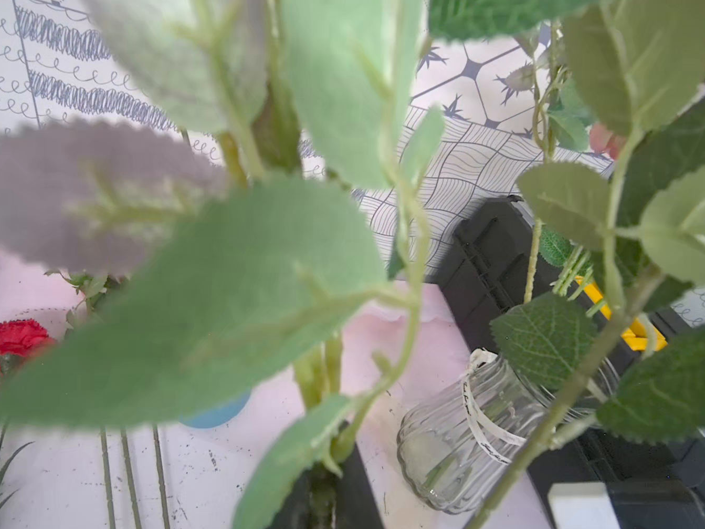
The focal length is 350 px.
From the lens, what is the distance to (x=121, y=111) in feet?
1.236

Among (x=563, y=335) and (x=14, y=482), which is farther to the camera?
(x=14, y=482)

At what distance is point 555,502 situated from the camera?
0.490 feet

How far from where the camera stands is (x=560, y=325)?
0.436 ft

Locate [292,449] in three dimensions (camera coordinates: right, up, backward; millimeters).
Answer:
(-12, -34, -71)

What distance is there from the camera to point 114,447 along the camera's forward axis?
32.1cm

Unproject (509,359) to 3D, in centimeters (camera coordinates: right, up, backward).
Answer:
(5.6, -3.2, -13.6)

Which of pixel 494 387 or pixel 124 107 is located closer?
pixel 494 387

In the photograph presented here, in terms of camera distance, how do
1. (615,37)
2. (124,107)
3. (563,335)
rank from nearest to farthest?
1. (615,37)
2. (563,335)
3. (124,107)

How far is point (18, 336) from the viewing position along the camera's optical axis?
30.1cm

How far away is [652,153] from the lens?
9.7cm

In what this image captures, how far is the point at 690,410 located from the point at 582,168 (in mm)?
63

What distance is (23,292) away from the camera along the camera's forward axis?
0.375 metres

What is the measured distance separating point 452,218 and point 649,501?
1.630ft

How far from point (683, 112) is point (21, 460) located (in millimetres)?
458

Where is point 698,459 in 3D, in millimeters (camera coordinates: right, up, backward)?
(288, -152, -333)

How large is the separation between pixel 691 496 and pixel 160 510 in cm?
35.5

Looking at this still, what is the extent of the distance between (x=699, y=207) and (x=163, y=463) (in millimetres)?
400

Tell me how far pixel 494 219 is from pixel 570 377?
458mm

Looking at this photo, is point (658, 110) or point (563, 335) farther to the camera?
point (563, 335)

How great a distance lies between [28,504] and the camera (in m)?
0.275

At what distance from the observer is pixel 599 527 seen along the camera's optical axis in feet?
0.459

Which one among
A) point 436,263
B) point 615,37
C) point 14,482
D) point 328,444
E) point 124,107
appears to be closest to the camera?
point 328,444
